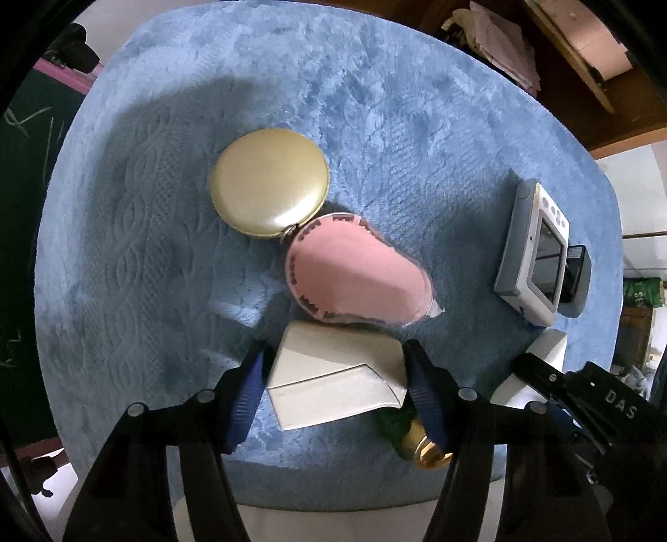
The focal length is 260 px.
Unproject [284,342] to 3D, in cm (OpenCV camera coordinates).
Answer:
(-2.0, 2.5, 10.1)

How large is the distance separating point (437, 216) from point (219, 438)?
141mm

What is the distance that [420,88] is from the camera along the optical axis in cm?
13.0

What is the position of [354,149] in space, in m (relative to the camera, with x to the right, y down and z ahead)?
(0.011, -0.067, 0.122)

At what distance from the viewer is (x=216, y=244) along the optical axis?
11.1 cm

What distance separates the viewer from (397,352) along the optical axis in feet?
0.34

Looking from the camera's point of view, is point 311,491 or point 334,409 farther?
point 311,491

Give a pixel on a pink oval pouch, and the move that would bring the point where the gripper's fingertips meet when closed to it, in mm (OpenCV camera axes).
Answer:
(359, 271), offset (11, -38, -23)

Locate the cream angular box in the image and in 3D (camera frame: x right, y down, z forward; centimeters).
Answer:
(334, 375), at (0.0, 3.8, 9.7)

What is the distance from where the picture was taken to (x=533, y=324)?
0.482 feet

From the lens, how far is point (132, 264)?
102 millimetres

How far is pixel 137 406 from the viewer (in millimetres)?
63

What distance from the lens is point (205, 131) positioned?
10.8cm

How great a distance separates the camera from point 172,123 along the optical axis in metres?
0.10

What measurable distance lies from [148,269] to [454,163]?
18.1 cm

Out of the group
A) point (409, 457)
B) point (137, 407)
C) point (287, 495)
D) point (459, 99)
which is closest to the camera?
point (137, 407)

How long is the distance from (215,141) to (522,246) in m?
0.18

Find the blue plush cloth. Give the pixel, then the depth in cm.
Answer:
(396, 146), 12.6 cm

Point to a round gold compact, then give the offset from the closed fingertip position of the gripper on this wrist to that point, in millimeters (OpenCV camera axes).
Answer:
[269, 181], offset (-27, -75, -31)

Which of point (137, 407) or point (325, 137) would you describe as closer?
point (137, 407)

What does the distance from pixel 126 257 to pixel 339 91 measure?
0.15 m
